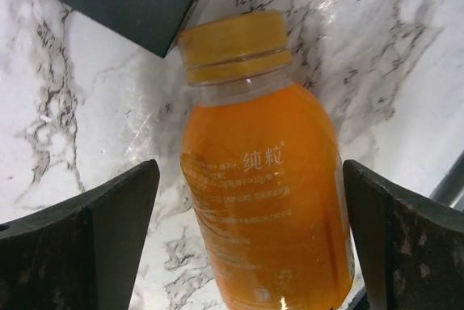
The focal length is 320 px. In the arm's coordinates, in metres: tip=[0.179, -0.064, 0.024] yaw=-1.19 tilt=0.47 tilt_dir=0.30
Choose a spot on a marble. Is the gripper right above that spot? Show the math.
Marble: at (401, 17)
Spot straight below the gripper: (248, 168)
Gap right in the picture ≈ 0.069 m
Gap up in the picture ≈ 0.065 m
Picture right, in the arm's axes = (cos(yaw), sin(yaw)) = (cos(-1.19), sin(-1.19)) = (0.372, -0.928)
Picture up, in the arm's axes = (-sin(yaw), cos(yaw)) = (0.928, 0.372)
Move = gap right * picture right + gap up * picture up = 0.069 * (0.372, -0.928) + 0.065 * (0.928, 0.372) = (0.086, -0.040) m
New position = tip + move = (0.179, -0.064) + (0.086, -0.040) = (0.265, -0.104) m
Distance to move = sqrt(0.086^2 + (-0.040)^2) = 0.095 m
Lined up (within 0.02 m)? 0.095 >= 0.02, so no
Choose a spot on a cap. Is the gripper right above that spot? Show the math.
Cap: at (239, 47)
Spot straight below the gripper: (248, 168)
Gap right in the picture ≈ -0.001 m
Gap up in the picture ≈ 0.059 m
Picture right, in the arm's axes = (cos(yaw), sin(yaw)) = (cos(-1.19), sin(-1.19)) = (0.372, -0.928)
Picture up, in the arm's axes = (-sin(yaw), cos(yaw)) = (0.928, 0.372)
Move = gap right * picture right + gap up * picture up = -0.001 * (0.372, -0.928) + 0.059 * (0.928, 0.372) = (0.054, 0.023) m
New position = tip + move = (0.179, -0.064) + (0.054, 0.023) = (0.233, -0.041) m
Distance to move = sqrt(0.054^2 + 0.023^2) = 0.059 m
Lined up (within 0.02 m)? 0.059 >= 0.02, so no
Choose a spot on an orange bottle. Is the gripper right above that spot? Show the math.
Orange bottle: at (261, 163)
Spot straight below the gripper: (248, 168)
Gap right in the picture ≈ 0.004 m
Gap up in the picture ≈ 0.024 m
Picture right, in the arm's axes = (cos(yaw), sin(yaw)) = (cos(-1.19), sin(-1.19)) = (0.372, -0.928)
Picture up, in the arm's axes = (-sin(yaw), cos(yaw)) = (0.928, 0.372)
Move = gap right * picture right + gap up * picture up = 0.004 * (0.372, -0.928) + 0.024 * (0.928, 0.372) = (0.024, 0.005) m
New position = tip + move = (0.179, -0.064) + (0.024, 0.005) = (0.203, -0.059) m
Distance to move = sqrt(0.024^2 + 0.005^2) = 0.025 m
Lined up (within 0.02 m)? 0.025 >= 0.02, so no
